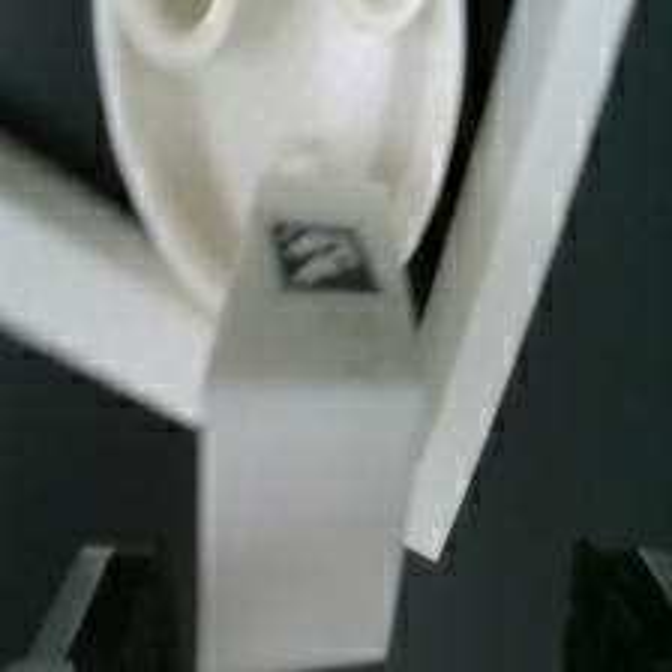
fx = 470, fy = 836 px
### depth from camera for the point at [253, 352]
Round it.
about 3 inches

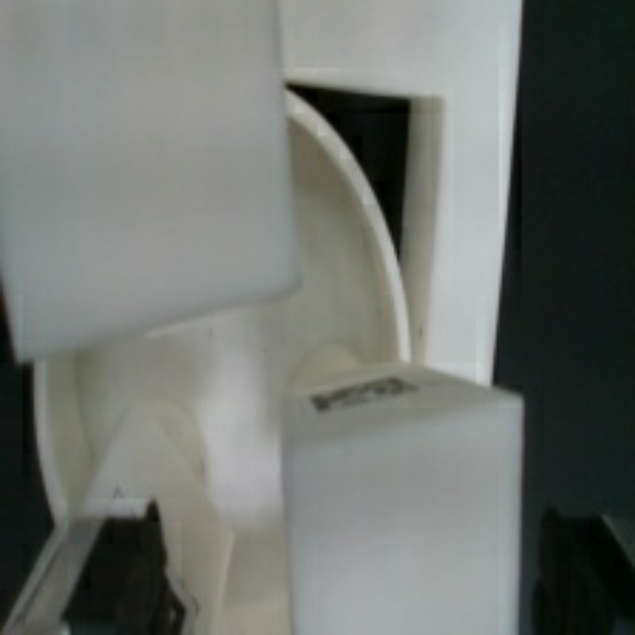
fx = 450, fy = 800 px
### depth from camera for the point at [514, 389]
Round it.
about 7 inches

